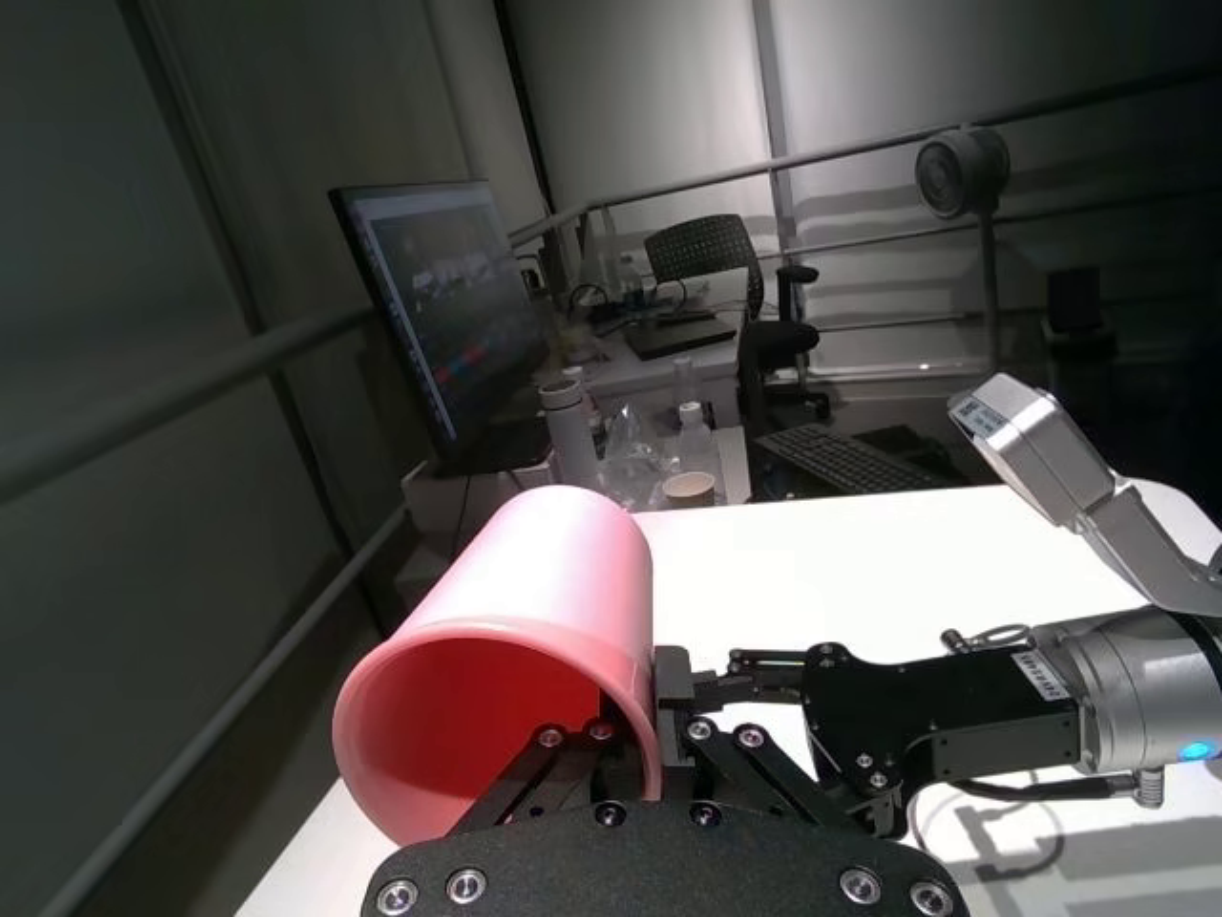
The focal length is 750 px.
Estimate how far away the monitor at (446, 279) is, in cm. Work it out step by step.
Real size ≈ 36.4 cm
Edges: (406, 185), (500, 407)
Size in pixels = √((500 - 406)² + (407 - 185)²) = 241 px
Distance = focal length × real size / size in pixels = 750 × 36.4 / 241 = 113.3 cm
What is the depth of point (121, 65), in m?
1.081
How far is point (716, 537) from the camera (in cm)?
70.9
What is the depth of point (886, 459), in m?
1.222
